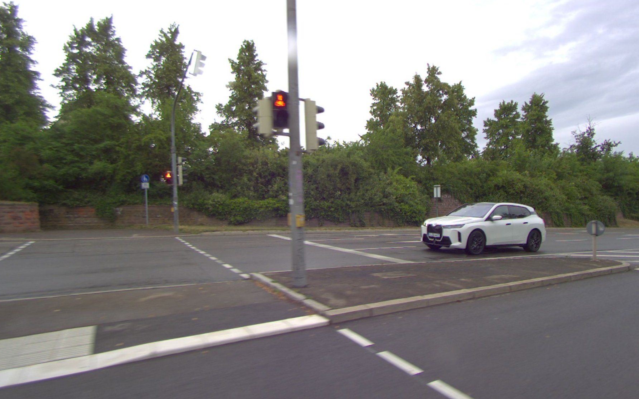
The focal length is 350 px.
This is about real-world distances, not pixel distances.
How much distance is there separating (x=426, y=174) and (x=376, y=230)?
38.1ft

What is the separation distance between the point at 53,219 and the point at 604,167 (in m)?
50.2

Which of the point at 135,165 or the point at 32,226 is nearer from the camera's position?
the point at 32,226

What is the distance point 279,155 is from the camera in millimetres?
22570

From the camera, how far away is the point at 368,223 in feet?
73.0

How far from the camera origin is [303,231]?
587 centimetres

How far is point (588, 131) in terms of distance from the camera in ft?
137

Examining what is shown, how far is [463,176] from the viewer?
30858 millimetres

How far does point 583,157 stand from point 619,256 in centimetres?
3763

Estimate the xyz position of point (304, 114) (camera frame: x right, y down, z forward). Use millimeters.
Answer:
(-246, -1373, 5907)

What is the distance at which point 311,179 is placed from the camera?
22652 mm

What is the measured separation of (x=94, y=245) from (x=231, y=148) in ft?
38.1

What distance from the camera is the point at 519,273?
6921 millimetres

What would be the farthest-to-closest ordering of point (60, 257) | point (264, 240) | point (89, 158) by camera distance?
point (89, 158) → point (264, 240) → point (60, 257)

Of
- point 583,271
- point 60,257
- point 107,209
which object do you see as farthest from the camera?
point 107,209

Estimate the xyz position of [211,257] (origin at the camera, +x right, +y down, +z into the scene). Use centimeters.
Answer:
(-279, 145, 907)

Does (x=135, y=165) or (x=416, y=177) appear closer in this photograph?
(x=135, y=165)

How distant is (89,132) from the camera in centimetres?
2070

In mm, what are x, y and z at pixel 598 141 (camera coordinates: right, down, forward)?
(31020, -6258, 39429)

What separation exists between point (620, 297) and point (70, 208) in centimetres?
2371

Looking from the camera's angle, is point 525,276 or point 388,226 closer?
point 525,276

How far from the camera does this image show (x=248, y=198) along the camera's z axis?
20.7 meters

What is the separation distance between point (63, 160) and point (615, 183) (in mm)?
50847
